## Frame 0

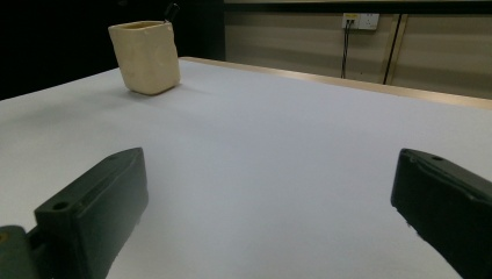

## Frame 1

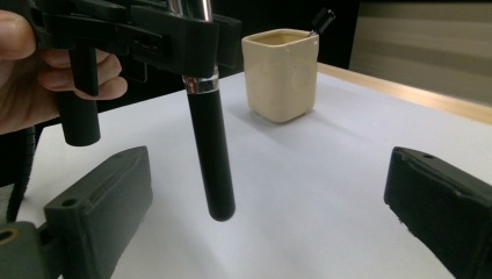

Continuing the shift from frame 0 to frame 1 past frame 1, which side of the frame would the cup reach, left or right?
Right

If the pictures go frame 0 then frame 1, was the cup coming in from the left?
Yes

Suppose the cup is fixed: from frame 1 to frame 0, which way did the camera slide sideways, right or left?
Right

